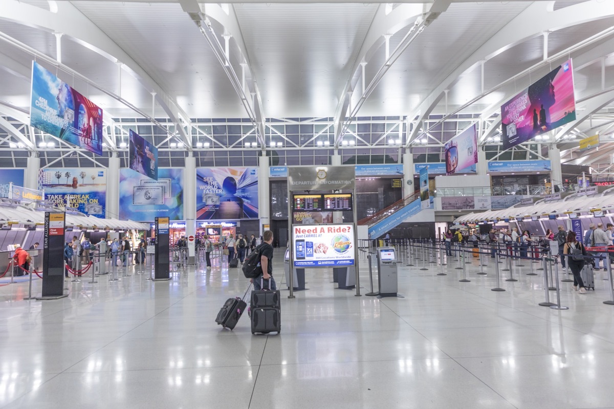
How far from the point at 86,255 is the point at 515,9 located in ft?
73.9

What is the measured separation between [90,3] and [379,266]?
16.6m

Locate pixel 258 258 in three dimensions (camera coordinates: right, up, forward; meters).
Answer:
(-0.78, -0.88, 6.63)

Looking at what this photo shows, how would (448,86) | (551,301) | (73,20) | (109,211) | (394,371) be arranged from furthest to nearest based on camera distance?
(109,211)
(448,86)
(73,20)
(551,301)
(394,371)

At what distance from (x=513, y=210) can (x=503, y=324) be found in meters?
25.1

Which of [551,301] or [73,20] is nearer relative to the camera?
[551,301]

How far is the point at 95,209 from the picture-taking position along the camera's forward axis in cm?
3569

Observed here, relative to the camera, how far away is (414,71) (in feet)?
83.0

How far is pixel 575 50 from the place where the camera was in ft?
63.9

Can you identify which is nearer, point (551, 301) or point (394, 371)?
point (394, 371)

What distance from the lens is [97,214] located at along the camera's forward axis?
35500 millimetres

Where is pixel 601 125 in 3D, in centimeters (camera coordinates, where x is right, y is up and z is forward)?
(2320, 626, 3225)

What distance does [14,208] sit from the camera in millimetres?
21719

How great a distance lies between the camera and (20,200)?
2362 centimetres

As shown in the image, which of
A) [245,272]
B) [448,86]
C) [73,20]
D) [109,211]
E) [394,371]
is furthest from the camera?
[109,211]

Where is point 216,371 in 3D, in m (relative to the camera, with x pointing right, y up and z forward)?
(-0.98, -1.80, 4.43)

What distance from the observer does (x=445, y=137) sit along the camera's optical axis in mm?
39375

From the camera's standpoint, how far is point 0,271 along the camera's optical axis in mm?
17000

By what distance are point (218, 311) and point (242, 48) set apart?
15.7m

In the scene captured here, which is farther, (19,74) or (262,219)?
(262,219)

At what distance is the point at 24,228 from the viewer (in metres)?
21.1

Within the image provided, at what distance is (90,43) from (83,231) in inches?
528

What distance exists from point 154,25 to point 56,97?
6.94 meters
